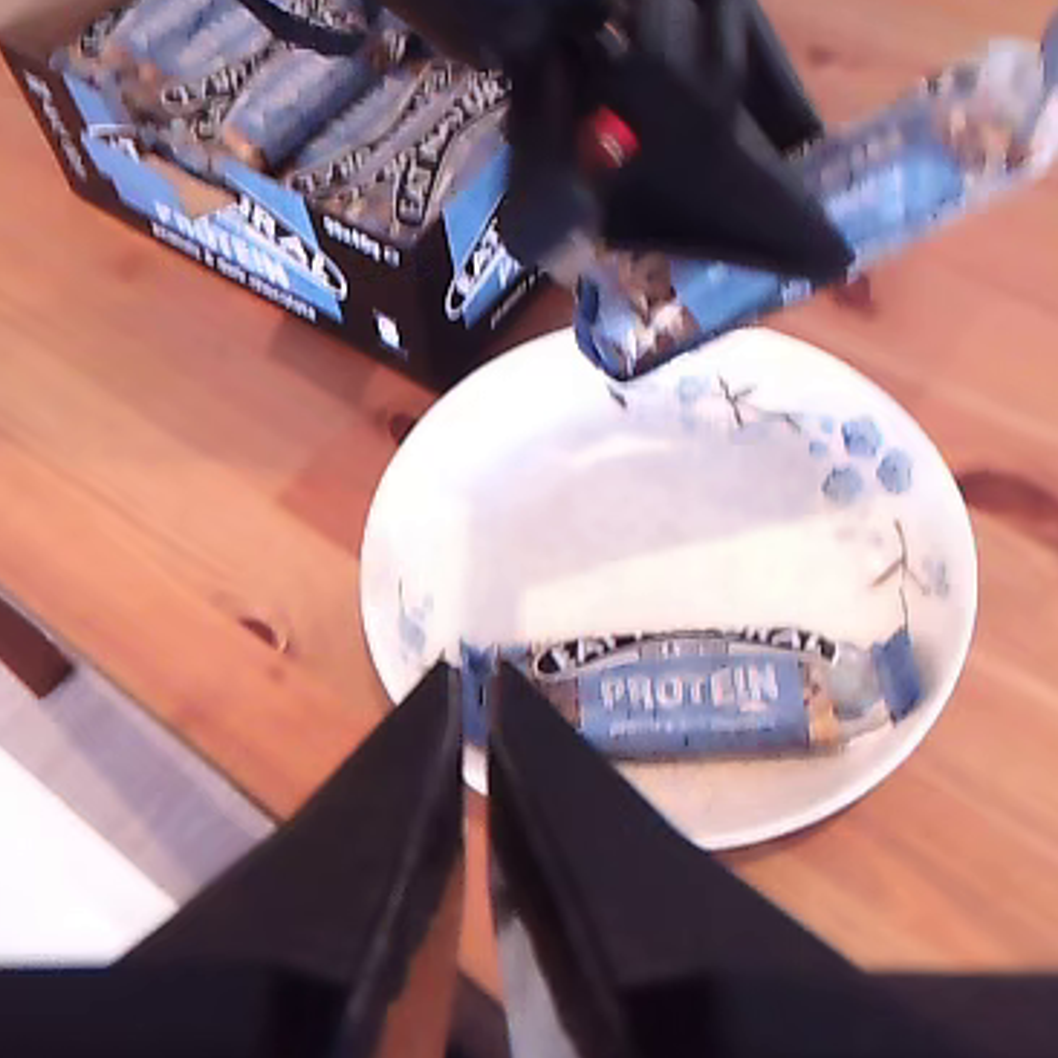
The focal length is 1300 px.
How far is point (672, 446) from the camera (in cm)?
47.7
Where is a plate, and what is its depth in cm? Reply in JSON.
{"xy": [744, 487], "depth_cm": 46.4}
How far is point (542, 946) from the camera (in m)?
0.09
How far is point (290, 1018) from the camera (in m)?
0.06
